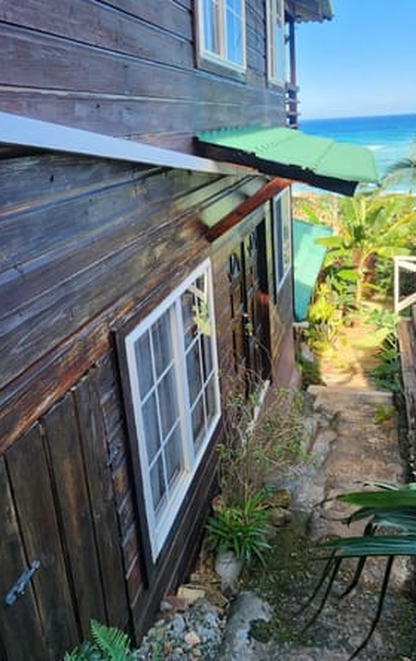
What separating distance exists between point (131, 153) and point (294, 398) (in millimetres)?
5449

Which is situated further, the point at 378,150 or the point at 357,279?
the point at 378,150

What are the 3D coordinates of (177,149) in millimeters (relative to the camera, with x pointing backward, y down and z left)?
(-3344, -1336, 223)

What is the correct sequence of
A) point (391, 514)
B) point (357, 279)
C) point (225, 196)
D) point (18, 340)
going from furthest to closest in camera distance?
point (357, 279) → point (225, 196) → point (18, 340) → point (391, 514)

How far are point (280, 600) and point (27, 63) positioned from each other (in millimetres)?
3594

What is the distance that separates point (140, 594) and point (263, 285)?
4.66m

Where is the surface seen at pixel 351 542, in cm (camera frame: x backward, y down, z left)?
(-129, 49, -33)

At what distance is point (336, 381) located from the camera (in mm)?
10277

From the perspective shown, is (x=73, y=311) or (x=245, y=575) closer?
(x=73, y=311)

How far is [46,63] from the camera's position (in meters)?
1.84

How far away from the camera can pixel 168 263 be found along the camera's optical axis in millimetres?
3389

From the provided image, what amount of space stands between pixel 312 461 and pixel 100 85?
4.47m

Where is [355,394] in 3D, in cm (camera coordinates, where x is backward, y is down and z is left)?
(-810, 91, -228)

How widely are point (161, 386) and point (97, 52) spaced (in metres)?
2.21

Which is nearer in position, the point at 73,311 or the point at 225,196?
the point at 73,311

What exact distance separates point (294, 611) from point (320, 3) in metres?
10.3

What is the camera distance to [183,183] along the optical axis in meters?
3.60

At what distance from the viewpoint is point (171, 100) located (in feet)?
10.5

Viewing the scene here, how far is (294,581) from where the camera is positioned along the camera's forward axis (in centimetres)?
384

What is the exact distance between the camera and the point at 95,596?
2.65 m

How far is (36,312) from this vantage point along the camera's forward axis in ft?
6.45

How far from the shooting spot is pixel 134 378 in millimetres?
2864

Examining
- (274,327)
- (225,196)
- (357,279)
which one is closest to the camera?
(225,196)
